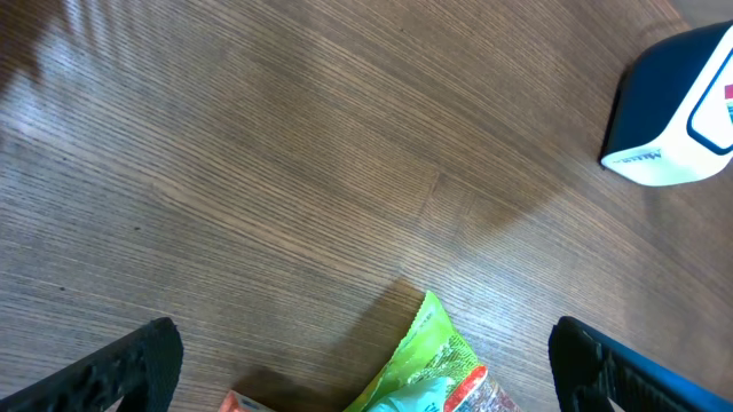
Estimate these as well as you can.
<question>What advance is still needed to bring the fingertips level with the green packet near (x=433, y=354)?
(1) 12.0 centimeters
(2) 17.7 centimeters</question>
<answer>(1) 12.0 centimeters</answer>
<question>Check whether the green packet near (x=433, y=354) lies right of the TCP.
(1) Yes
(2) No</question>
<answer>(1) Yes</answer>
